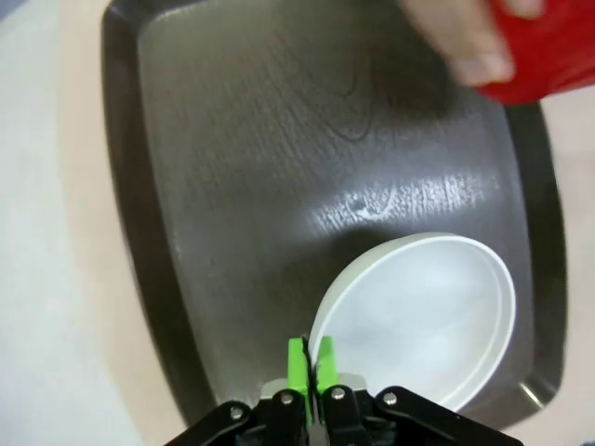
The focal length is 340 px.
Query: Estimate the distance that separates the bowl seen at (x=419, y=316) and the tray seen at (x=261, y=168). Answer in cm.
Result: 13.1 centimetres
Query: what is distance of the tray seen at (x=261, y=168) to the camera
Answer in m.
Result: 0.215 metres
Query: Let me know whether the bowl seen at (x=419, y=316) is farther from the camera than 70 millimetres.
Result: yes
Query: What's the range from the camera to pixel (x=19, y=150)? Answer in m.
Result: 0.204 metres
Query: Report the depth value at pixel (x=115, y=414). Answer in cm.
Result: 21.8 centimetres
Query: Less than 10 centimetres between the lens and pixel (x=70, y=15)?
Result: no
